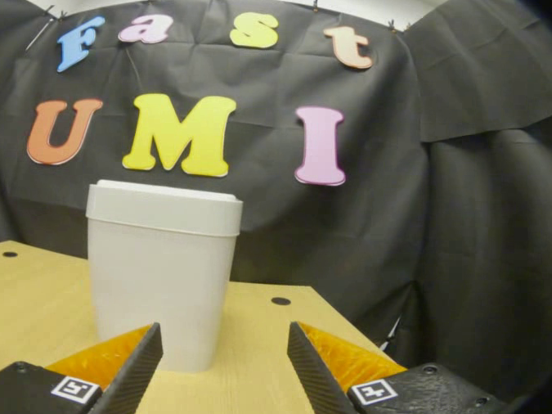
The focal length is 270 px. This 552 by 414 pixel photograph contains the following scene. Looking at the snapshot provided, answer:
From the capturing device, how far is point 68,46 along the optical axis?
2.207 feet

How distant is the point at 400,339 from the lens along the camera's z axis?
79.4cm

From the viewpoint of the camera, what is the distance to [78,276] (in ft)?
1.766

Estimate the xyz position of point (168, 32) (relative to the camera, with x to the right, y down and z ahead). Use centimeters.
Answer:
(-38.7, -82.1, 77.1)

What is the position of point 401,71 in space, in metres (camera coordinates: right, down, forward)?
(0.541, -0.619, 0.844)

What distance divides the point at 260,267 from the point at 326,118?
0.596 metres

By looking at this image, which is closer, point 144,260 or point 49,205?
point 144,260

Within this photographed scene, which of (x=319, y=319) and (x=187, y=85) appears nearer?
(x=319, y=319)

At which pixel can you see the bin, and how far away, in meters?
(162, 269), 0.283 meters

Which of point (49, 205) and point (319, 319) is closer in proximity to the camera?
point (319, 319)

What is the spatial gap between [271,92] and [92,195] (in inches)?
29.25

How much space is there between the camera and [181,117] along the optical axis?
2.520 feet

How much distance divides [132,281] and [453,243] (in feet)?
2.788

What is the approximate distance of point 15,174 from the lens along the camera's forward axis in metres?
0.605

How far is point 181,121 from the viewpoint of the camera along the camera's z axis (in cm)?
76.8

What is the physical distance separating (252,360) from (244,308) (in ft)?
0.726

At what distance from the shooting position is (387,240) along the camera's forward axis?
0.837m

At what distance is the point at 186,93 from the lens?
771 millimetres
